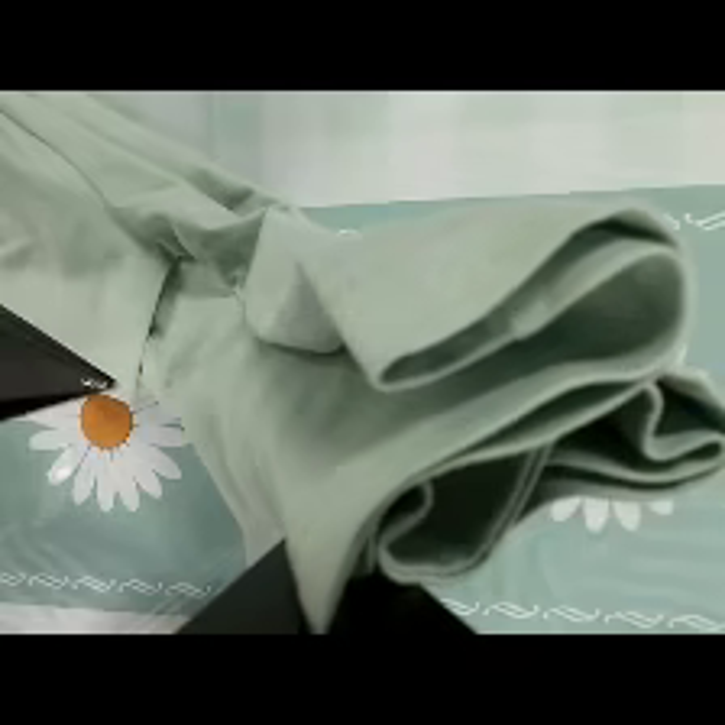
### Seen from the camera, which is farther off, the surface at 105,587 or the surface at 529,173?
surface at 105,587

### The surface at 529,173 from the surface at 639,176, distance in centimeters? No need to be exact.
6

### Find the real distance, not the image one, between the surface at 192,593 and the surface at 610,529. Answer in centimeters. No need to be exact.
27

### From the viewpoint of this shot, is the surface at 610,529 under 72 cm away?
Yep.

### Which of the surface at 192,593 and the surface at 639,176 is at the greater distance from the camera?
surface at 192,593

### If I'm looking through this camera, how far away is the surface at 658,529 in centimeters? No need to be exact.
44

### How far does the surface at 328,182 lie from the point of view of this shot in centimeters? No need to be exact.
46

